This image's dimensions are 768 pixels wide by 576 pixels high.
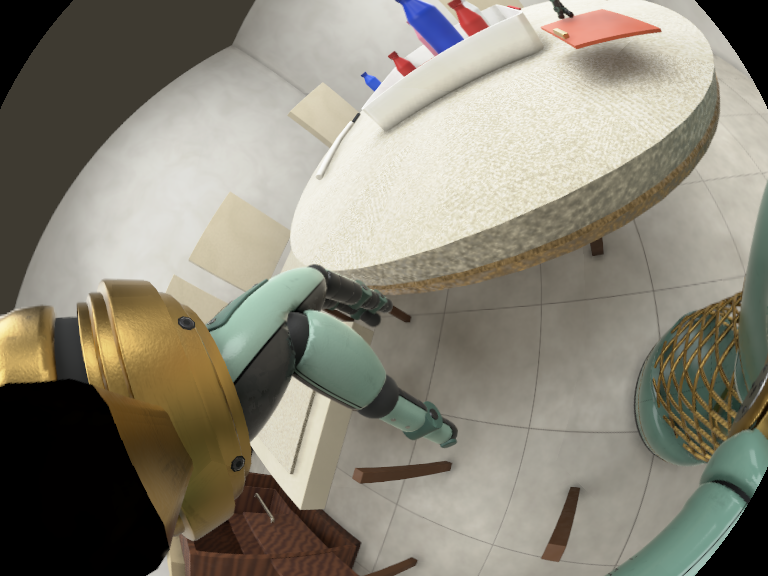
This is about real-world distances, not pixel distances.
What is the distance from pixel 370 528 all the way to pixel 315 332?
1.31 meters

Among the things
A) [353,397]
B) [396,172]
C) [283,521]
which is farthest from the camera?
[283,521]

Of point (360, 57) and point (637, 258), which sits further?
point (360, 57)

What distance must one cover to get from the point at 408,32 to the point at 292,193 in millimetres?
2264

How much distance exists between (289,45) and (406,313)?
348.3 cm

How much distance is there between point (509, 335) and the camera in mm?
875

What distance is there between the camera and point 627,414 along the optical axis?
1.443 feet

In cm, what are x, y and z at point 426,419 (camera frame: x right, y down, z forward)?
(1.8, 5.5, 9.6)

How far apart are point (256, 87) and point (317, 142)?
116.3cm

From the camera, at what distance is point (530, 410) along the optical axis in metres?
0.69

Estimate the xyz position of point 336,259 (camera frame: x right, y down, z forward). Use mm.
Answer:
(-76, -46, 404)

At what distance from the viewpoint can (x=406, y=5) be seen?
36.2 cm

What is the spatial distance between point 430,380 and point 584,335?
2.120 feet

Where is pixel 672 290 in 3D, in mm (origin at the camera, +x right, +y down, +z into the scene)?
(951, 8, 449)

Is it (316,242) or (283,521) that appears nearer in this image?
(316,242)

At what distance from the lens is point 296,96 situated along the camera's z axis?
8.630 feet

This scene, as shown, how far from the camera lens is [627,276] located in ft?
1.98

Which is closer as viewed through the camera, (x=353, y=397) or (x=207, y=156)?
(x=353, y=397)

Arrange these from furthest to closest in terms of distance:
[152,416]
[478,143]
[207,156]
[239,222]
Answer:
[207,156] > [239,222] > [478,143] > [152,416]

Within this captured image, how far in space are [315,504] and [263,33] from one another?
422.7 cm

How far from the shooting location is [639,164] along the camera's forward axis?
122 mm

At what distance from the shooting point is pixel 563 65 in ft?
0.71

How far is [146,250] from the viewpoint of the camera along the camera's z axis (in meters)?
1.47
